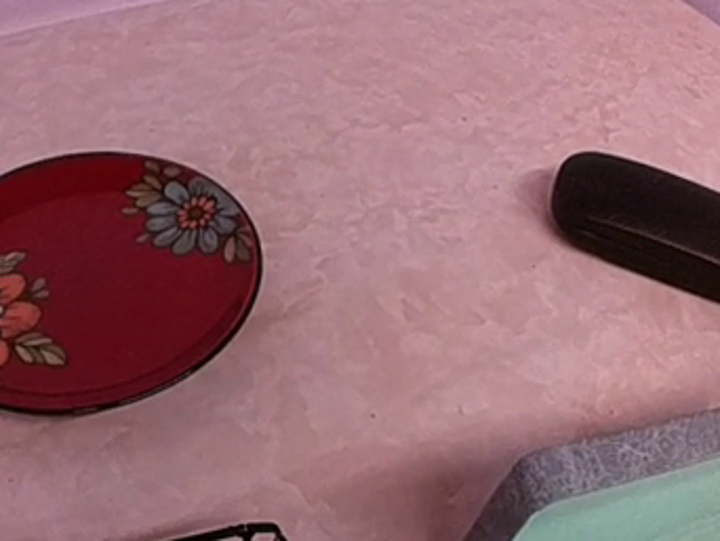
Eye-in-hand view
[INFO] distance camera to pixel (121, 53): 474 mm.
[INFO] depth of pixel (11, 270): 313 mm.
[INFO] pixel (691, 196) distance from pixel (62, 192): 330 mm.
[INFO] pixel (716, 41) observed depth: 662 mm.
